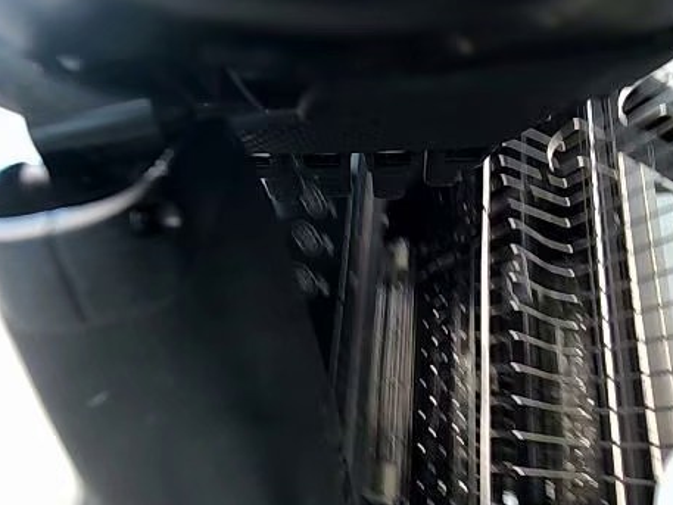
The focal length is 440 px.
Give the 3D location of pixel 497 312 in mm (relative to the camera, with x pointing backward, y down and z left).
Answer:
(-291, 41, -108)

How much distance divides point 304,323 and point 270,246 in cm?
1.5

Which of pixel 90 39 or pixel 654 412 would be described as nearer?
pixel 90 39

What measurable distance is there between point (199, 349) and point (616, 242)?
38.9 cm

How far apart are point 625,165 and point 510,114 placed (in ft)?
1.36

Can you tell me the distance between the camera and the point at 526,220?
1.084 feet

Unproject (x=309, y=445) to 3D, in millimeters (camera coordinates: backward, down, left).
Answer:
(-68, 30, 4)

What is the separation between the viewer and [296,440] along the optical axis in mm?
66

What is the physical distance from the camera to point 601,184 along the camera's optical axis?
1.218ft

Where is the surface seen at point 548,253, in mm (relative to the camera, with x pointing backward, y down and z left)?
(-325, 1, -160)

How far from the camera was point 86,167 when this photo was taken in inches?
2.06

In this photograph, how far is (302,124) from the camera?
0.223ft

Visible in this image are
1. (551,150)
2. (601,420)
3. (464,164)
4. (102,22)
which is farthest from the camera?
(551,150)

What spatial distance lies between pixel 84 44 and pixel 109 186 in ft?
0.05

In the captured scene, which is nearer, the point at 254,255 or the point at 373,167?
the point at 254,255

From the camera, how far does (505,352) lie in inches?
11.12

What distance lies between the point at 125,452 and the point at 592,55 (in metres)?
0.07

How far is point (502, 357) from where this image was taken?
0.921ft

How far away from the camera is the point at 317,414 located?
0.230ft

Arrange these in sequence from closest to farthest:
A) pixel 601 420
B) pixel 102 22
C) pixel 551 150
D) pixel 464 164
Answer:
1. pixel 102 22
2. pixel 464 164
3. pixel 601 420
4. pixel 551 150

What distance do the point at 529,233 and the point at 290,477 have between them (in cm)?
30.6

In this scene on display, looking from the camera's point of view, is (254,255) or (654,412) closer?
(254,255)

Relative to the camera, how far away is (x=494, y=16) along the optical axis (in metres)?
0.05
